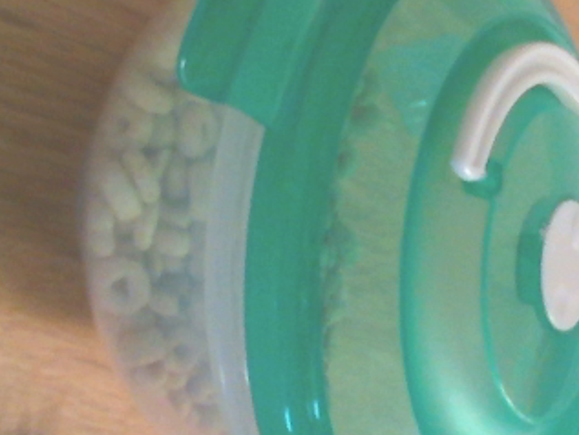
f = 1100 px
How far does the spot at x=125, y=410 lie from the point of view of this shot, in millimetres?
around 318 millimetres
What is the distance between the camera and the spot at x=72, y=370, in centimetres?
around 30.0 centimetres
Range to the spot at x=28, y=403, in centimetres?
around 28.9 centimetres
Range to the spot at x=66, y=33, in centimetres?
around 28.7 centimetres
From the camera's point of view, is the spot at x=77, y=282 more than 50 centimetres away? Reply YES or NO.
NO
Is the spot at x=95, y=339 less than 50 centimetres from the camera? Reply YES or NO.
YES
